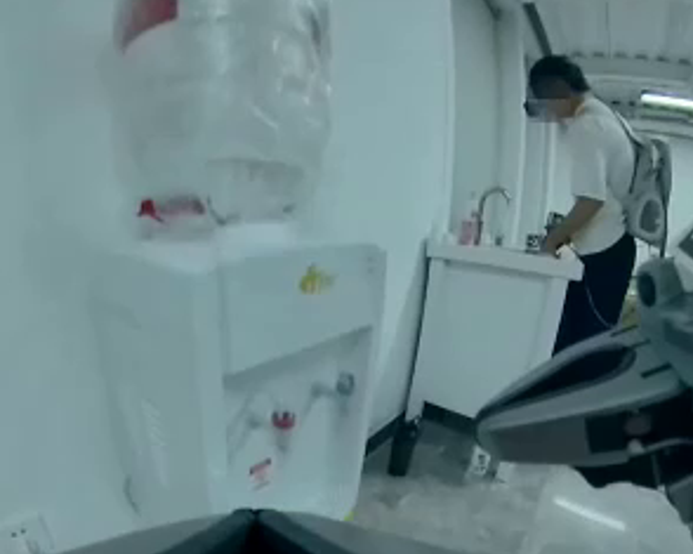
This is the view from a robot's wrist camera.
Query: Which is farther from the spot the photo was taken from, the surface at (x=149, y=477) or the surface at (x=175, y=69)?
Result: The surface at (x=149, y=477).
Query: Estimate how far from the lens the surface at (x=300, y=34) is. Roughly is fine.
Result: ~360 mm.
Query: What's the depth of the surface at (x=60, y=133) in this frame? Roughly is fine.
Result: ~356 mm.
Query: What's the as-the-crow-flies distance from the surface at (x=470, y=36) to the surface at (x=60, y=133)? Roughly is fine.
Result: ~2540 mm.
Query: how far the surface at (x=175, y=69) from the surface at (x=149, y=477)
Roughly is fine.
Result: ~509 mm.
